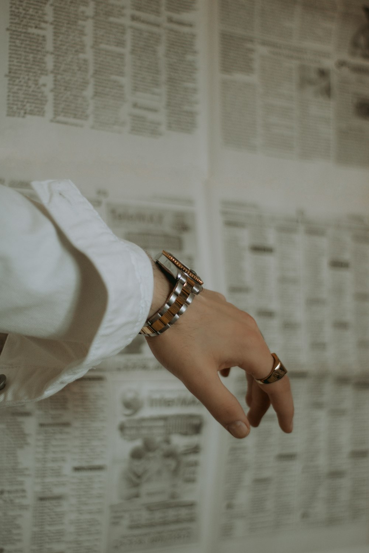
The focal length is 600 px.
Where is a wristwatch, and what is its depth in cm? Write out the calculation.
Location: (177, 296)
Edge pixels: (159, 334), (182, 263)
Size in pixels = √((182 - 159)² + (334 - 263)²) = 75 px
True size ≈ 5.7 cm
Distance = focal length · true size / size in pixels = 600 · 5.7 / 75 = 45.6 cm
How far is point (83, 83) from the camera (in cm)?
63.1
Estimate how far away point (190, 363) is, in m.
0.457
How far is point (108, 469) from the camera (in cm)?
63.2
